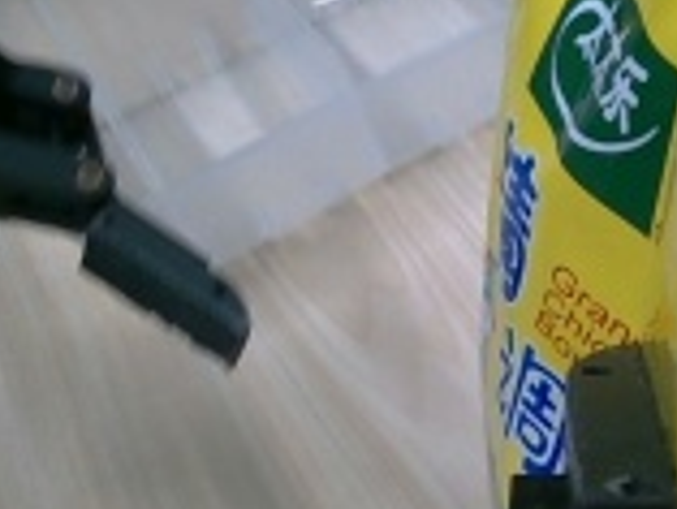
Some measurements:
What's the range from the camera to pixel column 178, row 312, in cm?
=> 21.7 cm
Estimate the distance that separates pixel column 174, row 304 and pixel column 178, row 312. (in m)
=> 0.002 m
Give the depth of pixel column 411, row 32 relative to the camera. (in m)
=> 0.453 m
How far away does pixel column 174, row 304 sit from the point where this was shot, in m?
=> 0.216 m
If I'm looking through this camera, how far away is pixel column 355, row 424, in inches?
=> 12.4 in
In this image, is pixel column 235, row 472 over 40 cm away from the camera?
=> Nope
